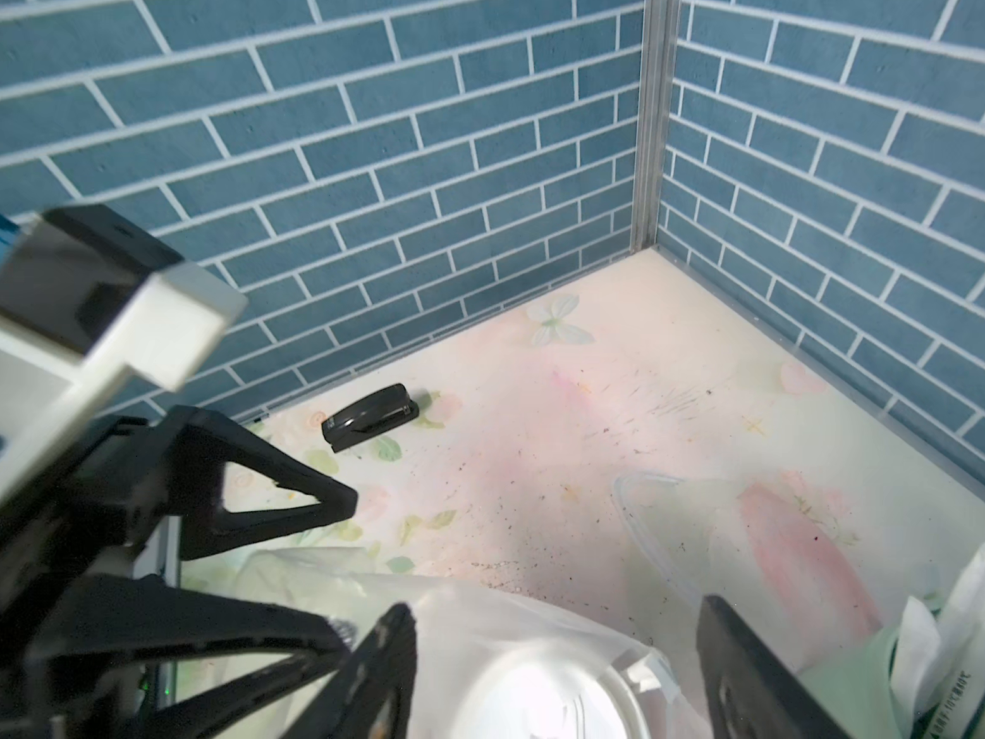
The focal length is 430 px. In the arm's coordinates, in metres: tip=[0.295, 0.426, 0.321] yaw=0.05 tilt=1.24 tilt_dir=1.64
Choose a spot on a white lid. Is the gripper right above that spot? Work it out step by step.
White lid: pixel (543, 695)
Spot straight below the gripper: (564, 712)
Error right in the image ≈ -0.009 m
Error up in the image ≈ 0.004 m
Image right, in the arm's axes = (cos(yaw), sin(yaw)) = (cos(0.05), sin(0.05)) = (0.999, 0.050)
Image up, in the arm's axes = (-sin(yaw), cos(yaw)) = (-0.050, 0.999)
Move = error right × image right + error up × image up = -0.009 × (0.999, 0.050) + 0.004 × (-0.050, 0.999) = (-0.009, 0.004) m
Goal = tip + move = (0.295, 0.426) + (-0.009, 0.004) = (0.286, 0.430) m
Length of the move = √((-0.009)² + 0.004²) = 0.010 m
Lined up (within 0.02 m)? 0.010 < 0.02, so yes
